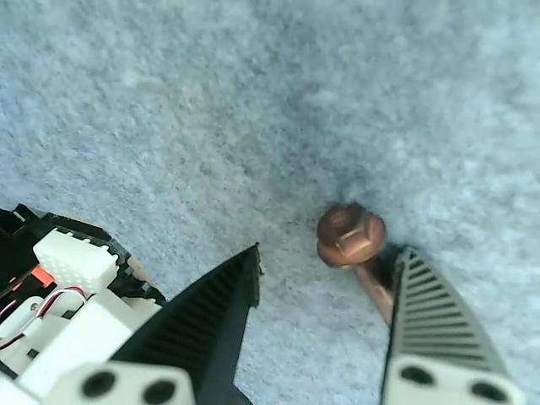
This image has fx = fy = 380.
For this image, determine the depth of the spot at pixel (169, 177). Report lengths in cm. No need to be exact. around 14 cm
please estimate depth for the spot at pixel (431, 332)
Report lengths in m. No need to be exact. around 0.08 m
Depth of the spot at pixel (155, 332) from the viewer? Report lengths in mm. around 92 mm
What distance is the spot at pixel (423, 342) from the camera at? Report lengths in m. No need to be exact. around 0.08 m
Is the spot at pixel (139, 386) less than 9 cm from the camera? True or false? true
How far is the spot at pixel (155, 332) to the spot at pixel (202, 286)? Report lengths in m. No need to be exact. around 0.02 m
